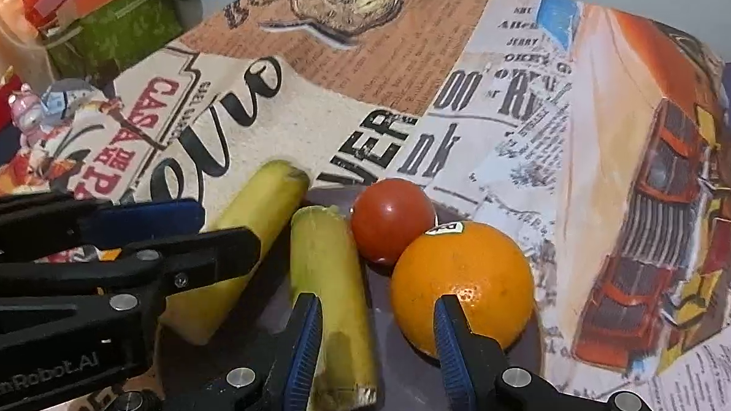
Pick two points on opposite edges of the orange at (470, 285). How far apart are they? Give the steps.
True size ≈ 6.5 cm
Opposite edges: (390, 297), (532, 277)
Size in the image = √((532 - 390)² + (297 - 277)²) = 143 px
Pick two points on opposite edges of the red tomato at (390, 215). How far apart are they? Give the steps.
True size ≈ 4.6 cm
Opposite edges: (357, 247), (420, 188)
Size in the image = √((420 - 357)² + (247 - 188)²) = 86 px
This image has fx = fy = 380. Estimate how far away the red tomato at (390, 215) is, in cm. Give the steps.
Distance = focal length · true size / size in the image = 380 · 4.6 / 86 = 20.3 cm
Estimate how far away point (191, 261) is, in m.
0.109
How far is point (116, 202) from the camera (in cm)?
26.6
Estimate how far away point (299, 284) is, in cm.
18.0
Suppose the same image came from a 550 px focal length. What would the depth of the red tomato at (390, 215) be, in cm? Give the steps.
Distance = focal length · true size / size in the image = 550 · 4.6 / 86 = 29.4 cm
